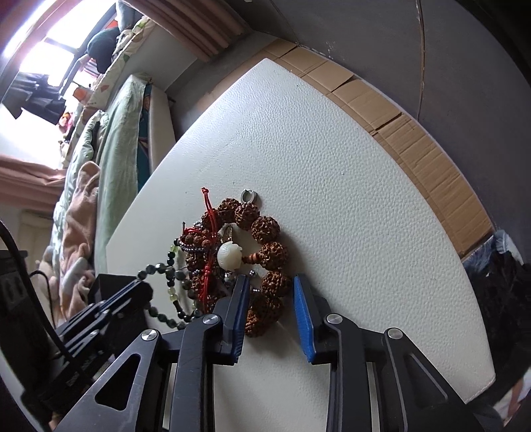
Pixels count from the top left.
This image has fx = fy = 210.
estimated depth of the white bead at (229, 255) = 12 cm
